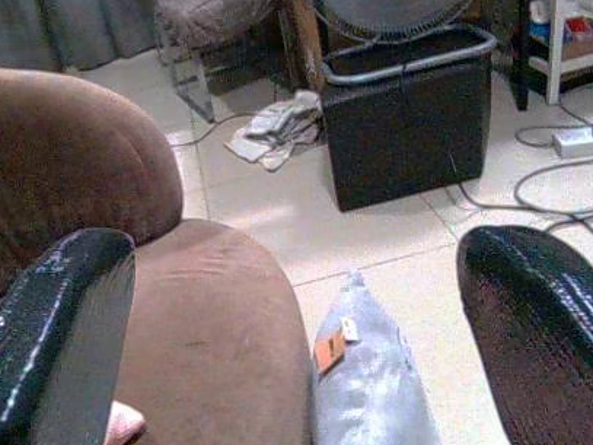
### Estimate, in the real 3D scene, the distance from the grey pillow at (382, 432) to the spot at pixel (206, 323).
around 0.237 meters

### How far back from the lens is the grey pillow at (382, 432)?
around 0.566 meters

### Say whether the spot at pixel (455, 183) sits closer to the lens than the spot at pixel (26, 162) does.
no

